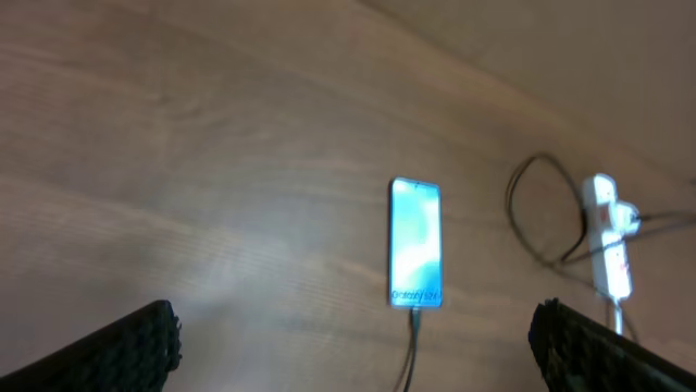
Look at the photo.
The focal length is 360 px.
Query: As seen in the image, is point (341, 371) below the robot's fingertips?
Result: yes
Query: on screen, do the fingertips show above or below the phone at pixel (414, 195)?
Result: below
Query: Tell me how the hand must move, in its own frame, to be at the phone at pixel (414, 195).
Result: 3.4 inches to the right, then 5.1 inches down, then 13.5 inches forward
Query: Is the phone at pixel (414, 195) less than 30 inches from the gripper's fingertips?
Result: yes
